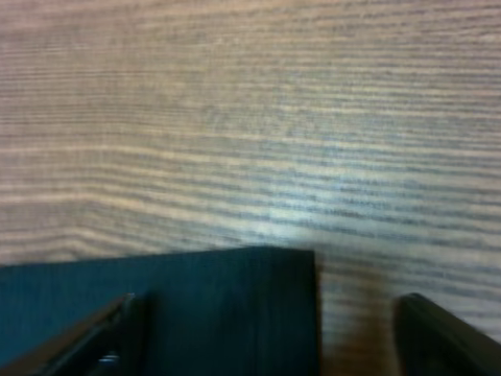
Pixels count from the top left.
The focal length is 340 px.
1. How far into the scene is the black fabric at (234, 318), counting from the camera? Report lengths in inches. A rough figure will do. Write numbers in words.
Four inches.
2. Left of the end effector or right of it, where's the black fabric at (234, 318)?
Left.
